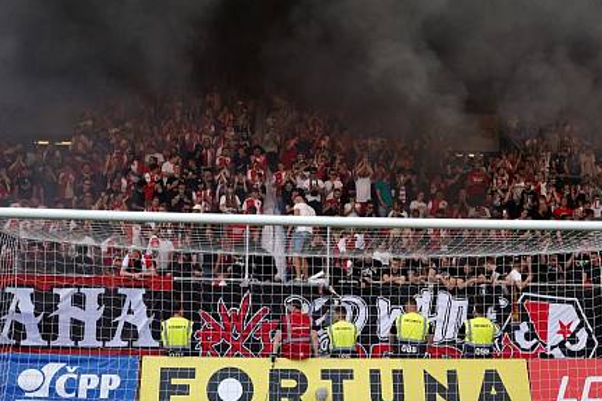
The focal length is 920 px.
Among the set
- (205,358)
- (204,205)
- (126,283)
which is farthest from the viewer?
(204,205)

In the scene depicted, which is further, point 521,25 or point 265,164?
point 521,25

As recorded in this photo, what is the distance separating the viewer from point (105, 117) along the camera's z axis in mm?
16296

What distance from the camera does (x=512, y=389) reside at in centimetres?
833

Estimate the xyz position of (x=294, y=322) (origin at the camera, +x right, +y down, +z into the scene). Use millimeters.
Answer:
(-65, 1268, 9624)

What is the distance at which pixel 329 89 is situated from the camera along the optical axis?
17.9 meters

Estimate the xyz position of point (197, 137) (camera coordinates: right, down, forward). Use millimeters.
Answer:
(-1731, -1060, 15242)

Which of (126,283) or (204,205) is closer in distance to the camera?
(126,283)

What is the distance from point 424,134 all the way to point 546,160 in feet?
7.56

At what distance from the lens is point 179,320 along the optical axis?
965 cm

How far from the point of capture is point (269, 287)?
9.86m

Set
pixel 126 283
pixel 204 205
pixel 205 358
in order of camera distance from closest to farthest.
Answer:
pixel 205 358 < pixel 126 283 < pixel 204 205

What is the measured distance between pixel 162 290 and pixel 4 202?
17.3 ft

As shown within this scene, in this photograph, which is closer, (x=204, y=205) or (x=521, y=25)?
(x=204, y=205)

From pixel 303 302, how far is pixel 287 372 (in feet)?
6.01

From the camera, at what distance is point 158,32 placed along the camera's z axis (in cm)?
1722

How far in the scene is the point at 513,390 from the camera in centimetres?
834

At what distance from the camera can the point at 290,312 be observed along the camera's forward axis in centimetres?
963

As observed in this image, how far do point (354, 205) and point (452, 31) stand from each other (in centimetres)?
576

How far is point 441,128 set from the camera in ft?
56.4

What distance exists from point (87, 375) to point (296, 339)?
2113 millimetres

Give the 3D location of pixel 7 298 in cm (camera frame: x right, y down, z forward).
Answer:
(-302, 101, 950)

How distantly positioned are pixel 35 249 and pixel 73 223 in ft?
7.15
